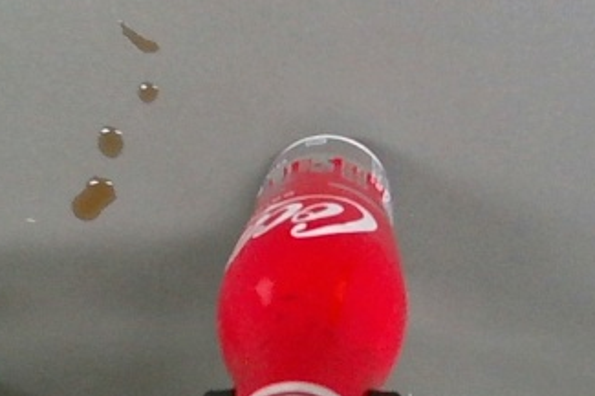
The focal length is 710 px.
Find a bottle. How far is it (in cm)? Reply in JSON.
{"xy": [313, 307], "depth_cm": 16.5}
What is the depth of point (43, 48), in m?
0.296
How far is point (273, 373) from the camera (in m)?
0.149
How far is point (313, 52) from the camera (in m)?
0.294
